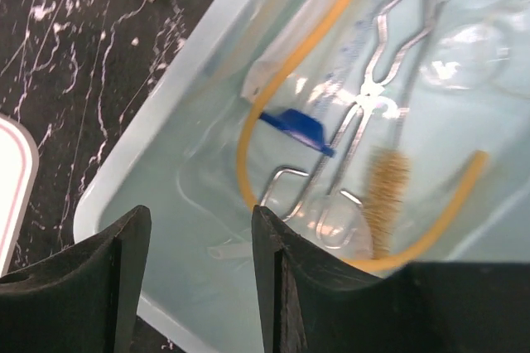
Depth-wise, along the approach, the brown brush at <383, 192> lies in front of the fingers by 78 mm.
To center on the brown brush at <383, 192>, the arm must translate right.
